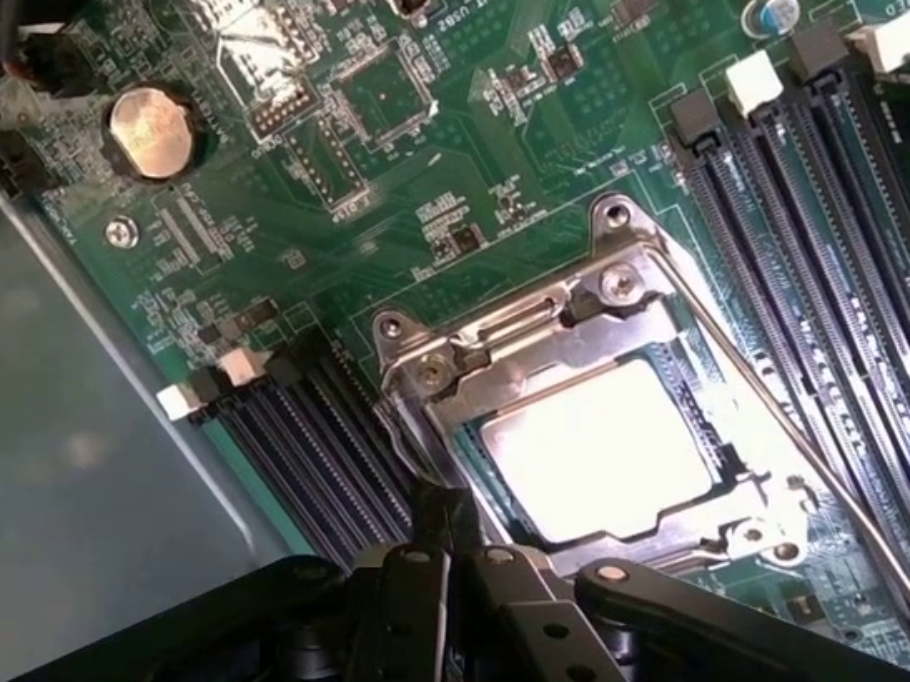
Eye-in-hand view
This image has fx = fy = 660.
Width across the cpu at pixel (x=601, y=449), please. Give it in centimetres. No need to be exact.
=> 4 centimetres
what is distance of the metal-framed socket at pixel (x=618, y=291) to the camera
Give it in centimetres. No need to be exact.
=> 14 centimetres
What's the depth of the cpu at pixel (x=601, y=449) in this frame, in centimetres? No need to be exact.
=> 15 centimetres
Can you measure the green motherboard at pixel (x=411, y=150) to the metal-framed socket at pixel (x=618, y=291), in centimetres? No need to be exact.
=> 5 centimetres
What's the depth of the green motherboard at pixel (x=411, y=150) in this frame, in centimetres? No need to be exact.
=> 14 centimetres
